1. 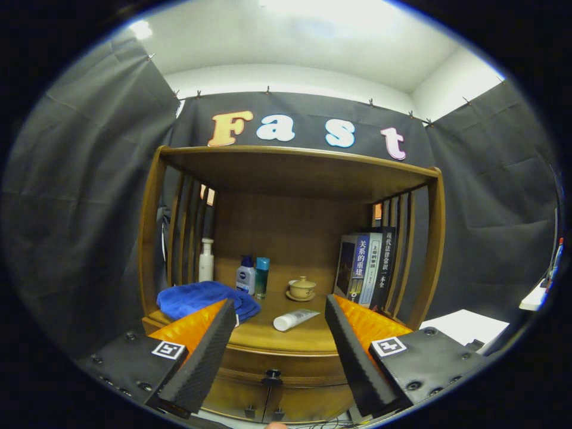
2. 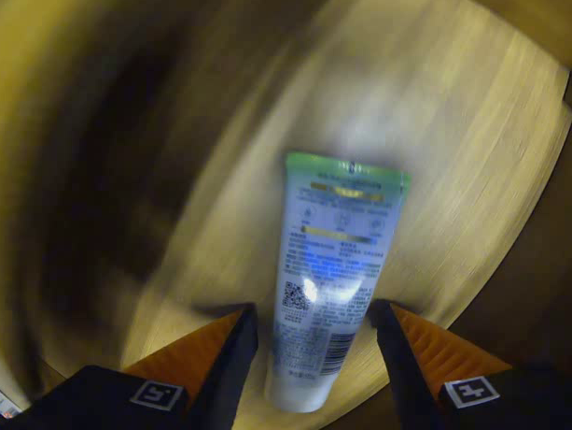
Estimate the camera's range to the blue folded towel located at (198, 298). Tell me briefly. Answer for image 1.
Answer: The depth is 34.9cm.
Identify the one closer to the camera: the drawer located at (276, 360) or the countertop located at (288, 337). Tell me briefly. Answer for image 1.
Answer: The drawer is closest.
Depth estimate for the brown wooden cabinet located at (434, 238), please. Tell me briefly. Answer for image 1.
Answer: Estimated at 29.6cm.
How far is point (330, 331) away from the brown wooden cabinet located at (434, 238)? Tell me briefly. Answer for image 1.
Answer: My estimate is 31.6cm.
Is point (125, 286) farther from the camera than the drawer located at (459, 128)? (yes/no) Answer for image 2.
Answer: yes
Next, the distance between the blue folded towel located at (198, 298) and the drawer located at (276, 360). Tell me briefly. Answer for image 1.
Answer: Best guess: 21.9cm.
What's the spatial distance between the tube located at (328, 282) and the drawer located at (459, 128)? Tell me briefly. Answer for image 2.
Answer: About 10.2cm.
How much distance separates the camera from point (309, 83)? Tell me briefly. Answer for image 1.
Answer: Approximately 125.0cm.
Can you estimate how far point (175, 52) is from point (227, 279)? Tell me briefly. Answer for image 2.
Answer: Approximately 12.7cm.
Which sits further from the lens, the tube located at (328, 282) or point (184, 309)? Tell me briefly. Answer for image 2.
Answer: Point (184, 309) is the farther one.
